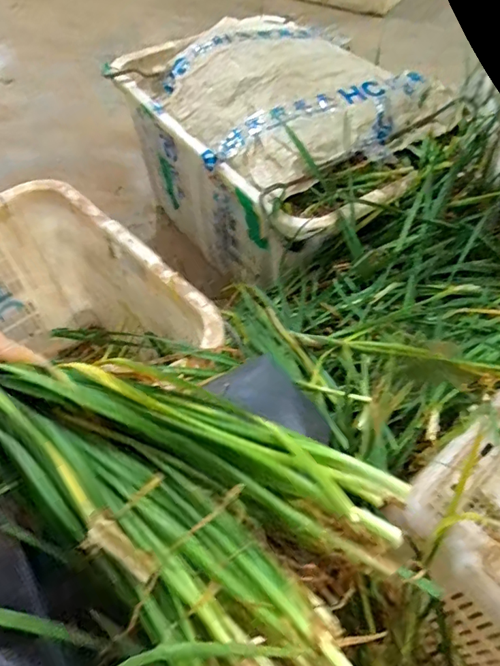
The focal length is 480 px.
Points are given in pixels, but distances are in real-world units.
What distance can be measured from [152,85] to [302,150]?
0.40m

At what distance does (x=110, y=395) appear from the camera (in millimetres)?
362

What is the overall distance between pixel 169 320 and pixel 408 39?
1.53 m

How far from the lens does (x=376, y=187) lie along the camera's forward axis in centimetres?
77.4

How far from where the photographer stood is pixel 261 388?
433 millimetres

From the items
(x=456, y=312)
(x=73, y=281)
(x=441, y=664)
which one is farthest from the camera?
(x=73, y=281)

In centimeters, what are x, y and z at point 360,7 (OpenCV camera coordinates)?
(41.1, -120.9, 176.9)

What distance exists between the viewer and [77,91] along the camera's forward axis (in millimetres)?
1475

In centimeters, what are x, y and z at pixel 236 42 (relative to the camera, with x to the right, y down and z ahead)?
(-2.6, -56.5, 92.7)

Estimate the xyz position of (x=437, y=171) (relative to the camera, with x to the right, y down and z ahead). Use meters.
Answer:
(0.292, -0.251, 0.742)

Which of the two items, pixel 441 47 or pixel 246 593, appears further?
pixel 441 47

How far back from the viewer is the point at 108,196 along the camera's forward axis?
3.915 feet

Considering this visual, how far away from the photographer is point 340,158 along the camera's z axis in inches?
30.44

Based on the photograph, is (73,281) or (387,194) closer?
(387,194)

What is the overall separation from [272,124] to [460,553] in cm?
69.1

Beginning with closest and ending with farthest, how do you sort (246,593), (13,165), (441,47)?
(246,593) → (13,165) → (441,47)

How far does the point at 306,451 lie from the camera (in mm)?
353

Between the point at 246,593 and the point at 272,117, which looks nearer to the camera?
the point at 246,593

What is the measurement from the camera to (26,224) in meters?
0.78

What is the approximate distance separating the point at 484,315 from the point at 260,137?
462mm

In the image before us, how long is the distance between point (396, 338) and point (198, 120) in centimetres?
54.3

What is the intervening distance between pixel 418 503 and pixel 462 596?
3.77 inches

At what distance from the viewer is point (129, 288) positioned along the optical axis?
0.79 m
